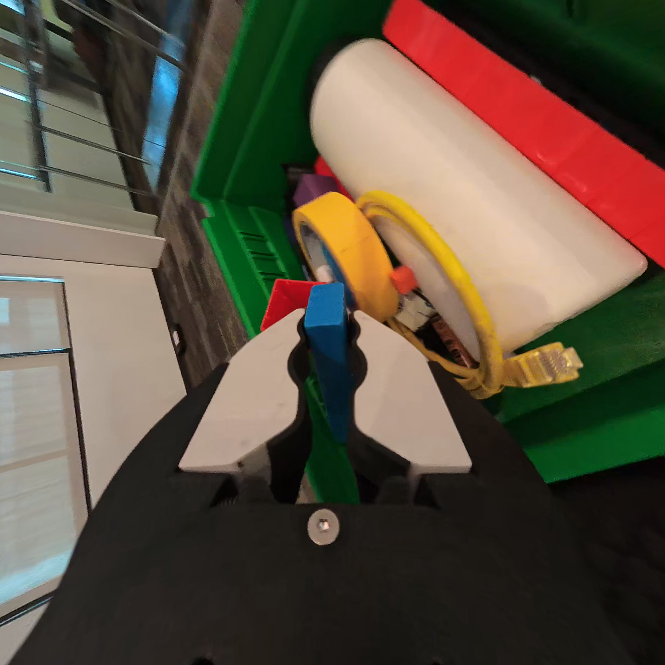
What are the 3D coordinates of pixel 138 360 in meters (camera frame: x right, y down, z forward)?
(-1.649, 0.234, 2.374)

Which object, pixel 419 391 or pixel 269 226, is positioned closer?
pixel 419 391

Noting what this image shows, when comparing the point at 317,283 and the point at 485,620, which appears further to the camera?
the point at 317,283

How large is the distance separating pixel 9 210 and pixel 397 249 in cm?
342.9

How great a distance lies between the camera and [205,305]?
2217mm

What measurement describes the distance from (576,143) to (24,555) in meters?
2.620

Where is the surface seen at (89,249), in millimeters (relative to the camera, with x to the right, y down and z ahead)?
(-2203, -749, 2530)

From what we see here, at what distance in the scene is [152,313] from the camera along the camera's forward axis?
2690mm

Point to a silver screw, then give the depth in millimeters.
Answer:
(322, 527), 51 millimeters

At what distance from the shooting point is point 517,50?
0.140m

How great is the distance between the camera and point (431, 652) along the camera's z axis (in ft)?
0.122

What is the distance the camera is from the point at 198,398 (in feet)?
0.261

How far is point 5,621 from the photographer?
1.380m

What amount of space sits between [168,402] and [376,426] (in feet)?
8.802

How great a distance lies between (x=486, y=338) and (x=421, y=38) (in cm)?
17.0

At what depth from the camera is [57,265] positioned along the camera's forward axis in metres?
2.450

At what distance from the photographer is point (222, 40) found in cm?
178.0

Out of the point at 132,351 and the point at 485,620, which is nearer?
the point at 485,620
